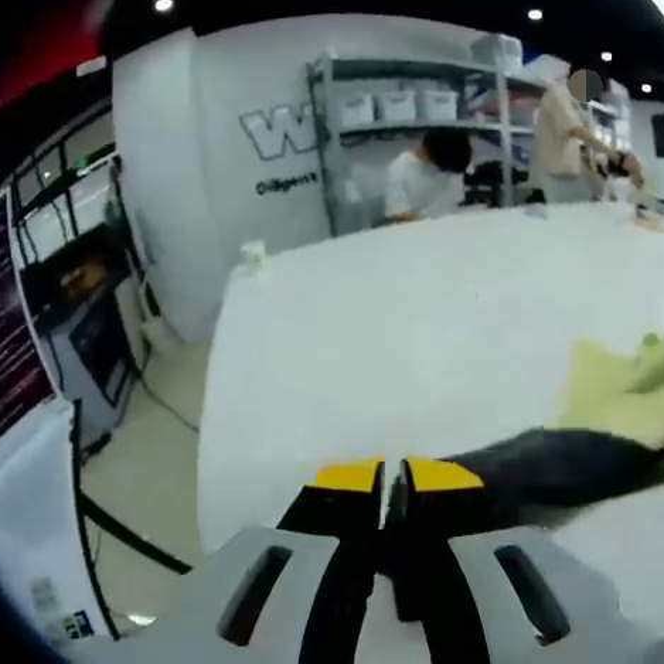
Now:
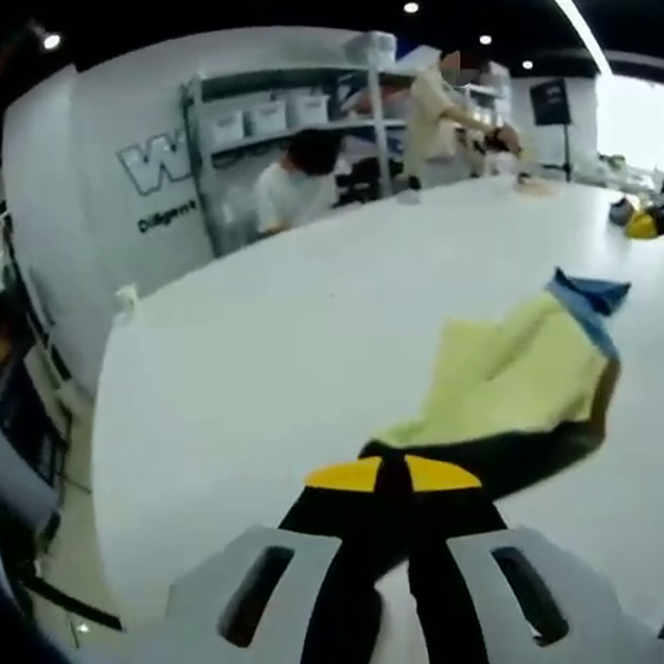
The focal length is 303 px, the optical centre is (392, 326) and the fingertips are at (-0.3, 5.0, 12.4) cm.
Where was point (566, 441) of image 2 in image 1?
[659, 465]
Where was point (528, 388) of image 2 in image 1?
[645, 413]
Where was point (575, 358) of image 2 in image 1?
out of view
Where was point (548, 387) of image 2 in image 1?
[658, 415]
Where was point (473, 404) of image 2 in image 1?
[596, 421]
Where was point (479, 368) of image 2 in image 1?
[604, 391]
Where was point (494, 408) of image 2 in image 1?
[614, 427]
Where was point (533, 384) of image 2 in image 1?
[648, 410]
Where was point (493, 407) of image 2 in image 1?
[613, 426]
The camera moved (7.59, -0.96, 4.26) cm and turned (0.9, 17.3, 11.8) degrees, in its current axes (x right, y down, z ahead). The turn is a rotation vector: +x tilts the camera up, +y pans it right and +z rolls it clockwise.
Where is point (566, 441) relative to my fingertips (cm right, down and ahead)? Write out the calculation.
Same point in image 1: (659, 465)
Lens distortion: too large to triangulate
Estimated depth ≈ 23.0 cm
Right of the camera ≈ 16.0 cm
Down from the camera ≈ 10.5 cm
From the fingertips = (right, down, depth) − fingertips = (16.0, 10.5, 23.0) − (-0.3, 5.0, 12.4) = (16.3, 5.5, 10.6) cm
Would closing now pinch that exact spot? no
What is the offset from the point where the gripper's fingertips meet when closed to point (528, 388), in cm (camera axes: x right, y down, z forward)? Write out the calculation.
Same point in image 1: (645, 413)
Lens distortion: too large to triangulate
Estimated depth ≈ 25.9 cm
Right of the camera ≈ 12.7 cm
Down from the camera ≈ 5.8 cm
From the fingertips = (right, down, depth) − fingertips = (12.7, 5.8, 25.9) − (-0.3, 5.0, 12.4) = (13.0, 0.8, 13.5) cm
Would closing now pinch that exact spot? no
